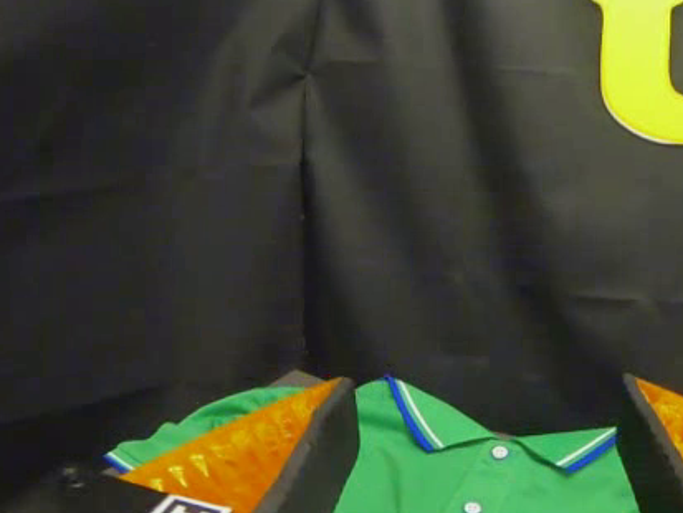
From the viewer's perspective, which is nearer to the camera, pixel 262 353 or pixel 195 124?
pixel 195 124

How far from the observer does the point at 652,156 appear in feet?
2.27

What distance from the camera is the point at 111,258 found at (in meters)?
0.73

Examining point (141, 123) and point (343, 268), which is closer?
point (141, 123)

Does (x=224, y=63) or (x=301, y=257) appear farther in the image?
(x=301, y=257)

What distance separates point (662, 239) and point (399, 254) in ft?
1.37

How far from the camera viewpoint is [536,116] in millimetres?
757

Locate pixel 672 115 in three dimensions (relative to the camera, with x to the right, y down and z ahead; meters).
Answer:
(0.482, -0.234, 0.665)

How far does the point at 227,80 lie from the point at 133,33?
0.17 metres

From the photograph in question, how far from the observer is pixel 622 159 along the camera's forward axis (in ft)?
2.35

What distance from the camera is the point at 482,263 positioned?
84.5 centimetres

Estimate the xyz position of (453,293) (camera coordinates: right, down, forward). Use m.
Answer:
(0.180, 0.071, 0.871)

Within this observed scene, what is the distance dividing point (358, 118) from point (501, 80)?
24.1 centimetres

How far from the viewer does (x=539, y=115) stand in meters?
0.75

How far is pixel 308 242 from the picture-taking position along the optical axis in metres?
0.93

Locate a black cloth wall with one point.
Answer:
(58,86)

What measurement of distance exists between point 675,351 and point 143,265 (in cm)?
81.0

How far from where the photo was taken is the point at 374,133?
33.44 inches
